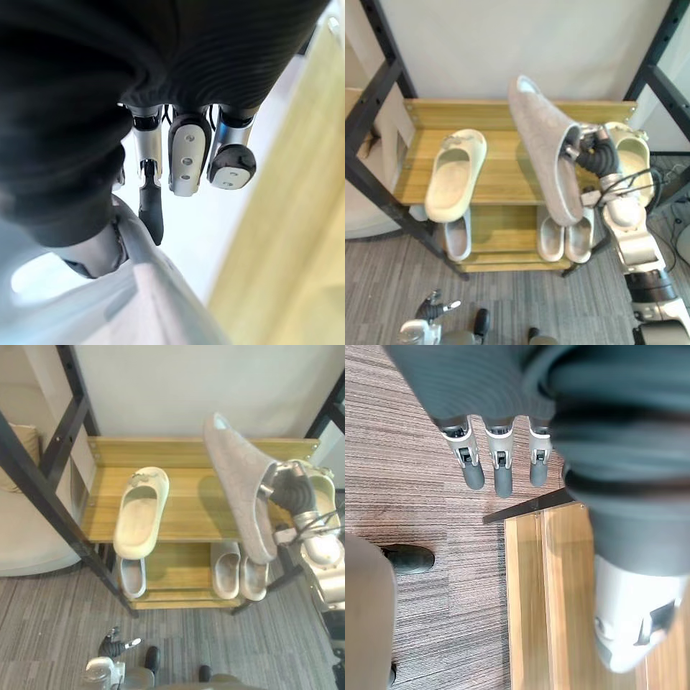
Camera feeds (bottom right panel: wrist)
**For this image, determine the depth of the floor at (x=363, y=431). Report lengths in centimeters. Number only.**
49.0

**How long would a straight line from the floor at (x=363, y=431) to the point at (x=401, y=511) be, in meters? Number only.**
0.195

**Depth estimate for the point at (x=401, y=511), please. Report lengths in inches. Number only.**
20.2

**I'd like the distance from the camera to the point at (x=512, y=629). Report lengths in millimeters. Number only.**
523

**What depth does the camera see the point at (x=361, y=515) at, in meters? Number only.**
0.476

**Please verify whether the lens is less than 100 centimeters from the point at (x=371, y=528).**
yep

